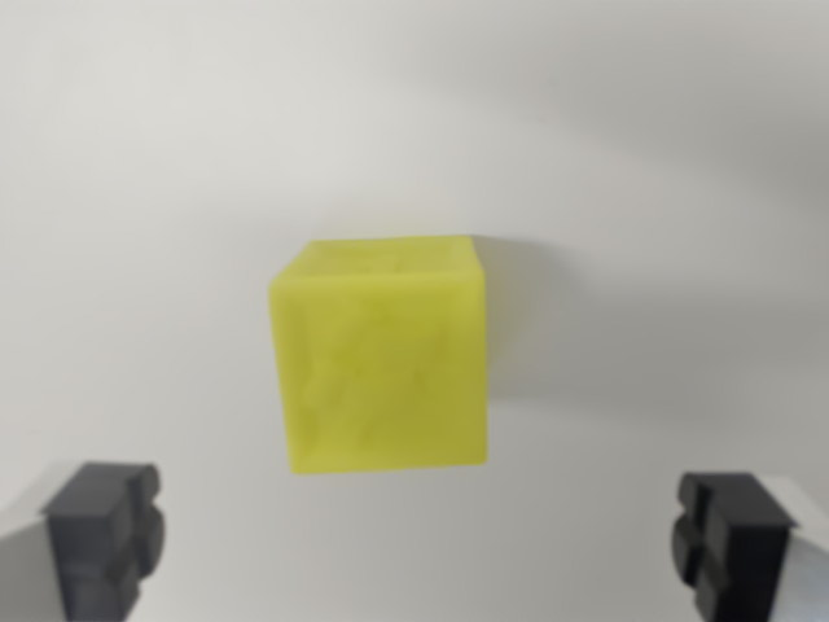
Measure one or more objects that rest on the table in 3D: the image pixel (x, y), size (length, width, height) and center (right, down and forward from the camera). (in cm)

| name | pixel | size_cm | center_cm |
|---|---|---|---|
| yellow cube | [380, 344] | [5.4, 5.2, 5.8] | [-0.7, 0.8, 19.2] |

